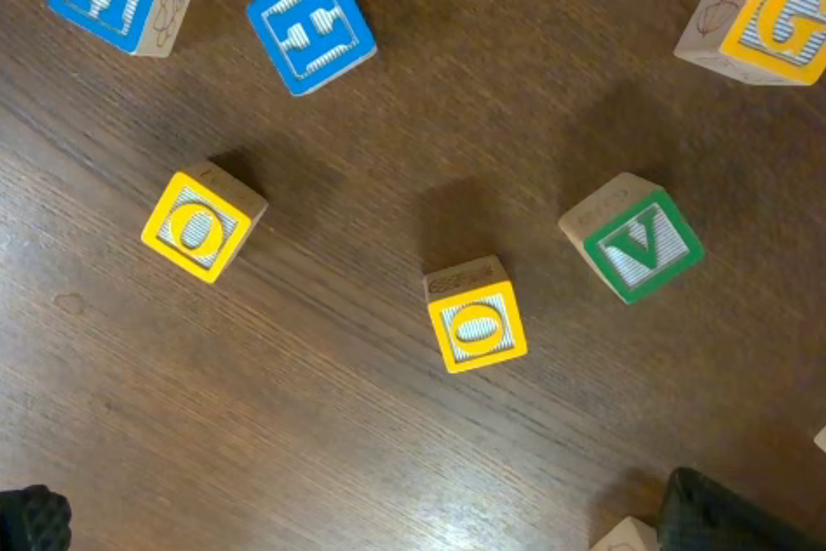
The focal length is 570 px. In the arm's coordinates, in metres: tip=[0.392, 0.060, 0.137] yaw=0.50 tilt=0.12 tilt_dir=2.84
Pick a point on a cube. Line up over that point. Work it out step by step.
Cube: pixel (471, 295)
Where the gripper would land: (372, 268)
Gap right in the image: about 0.035 m
Gap up in the image: about 0.000 m
Image right, in the arm's axes = (cos(yaw), sin(yaw)) = (cos(0.50), sin(0.50)) = (0.878, 0.479)
Image up, in the arm's axes = (-sin(yaw), cos(yaw)) = (-0.479, 0.878)
Move = gap right * image right + gap up * image up = 0.035 * (0.878, 0.479) + 0.000 * (-0.479, 0.878) = (0.031, 0.017) m
New position = tip + move = (0.392, 0.060) + (0.031, 0.017) = (0.423, 0.077) m
Distance to move = sqrt(0.031^2 + 0.017^2) = 0.035 m
Lined up before the move (within 0.02 m)? 0.035 >= 0.02, so no
